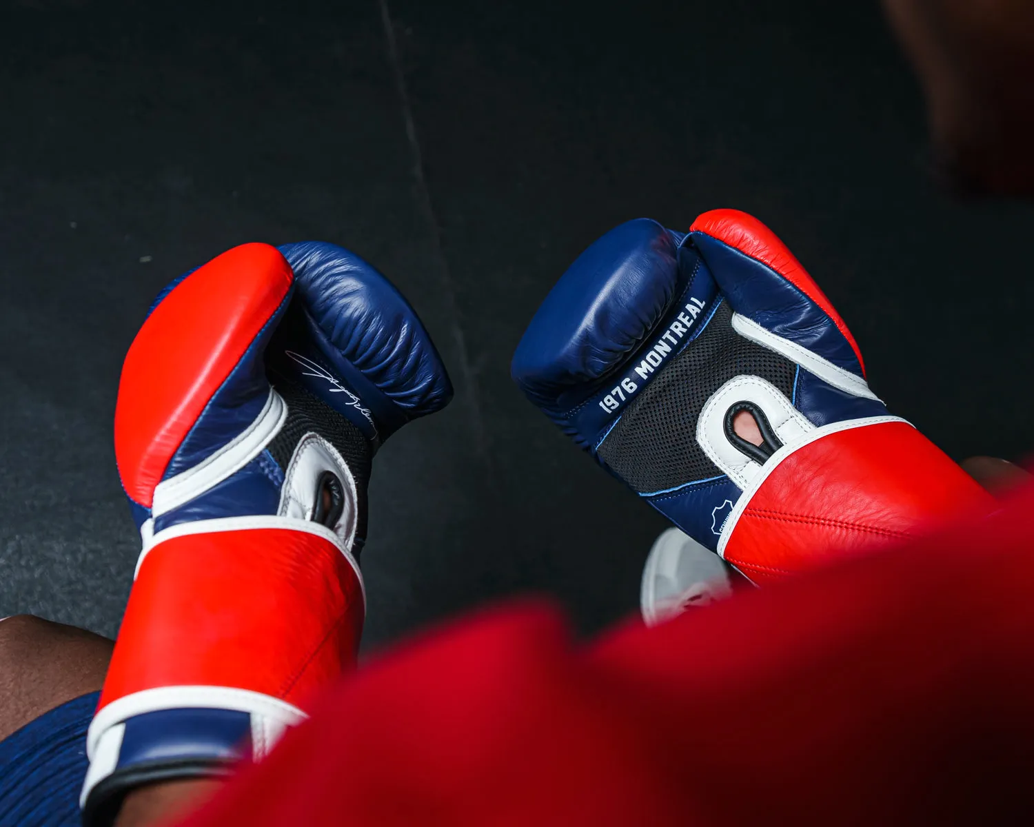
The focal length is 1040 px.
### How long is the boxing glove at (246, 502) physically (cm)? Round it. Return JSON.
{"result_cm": 31}

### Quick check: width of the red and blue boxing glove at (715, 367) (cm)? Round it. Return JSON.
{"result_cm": 16}

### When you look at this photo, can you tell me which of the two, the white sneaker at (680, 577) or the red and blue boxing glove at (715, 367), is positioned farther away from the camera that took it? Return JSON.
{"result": "white sneaker"}

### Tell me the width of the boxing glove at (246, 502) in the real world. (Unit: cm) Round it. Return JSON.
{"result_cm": 13}

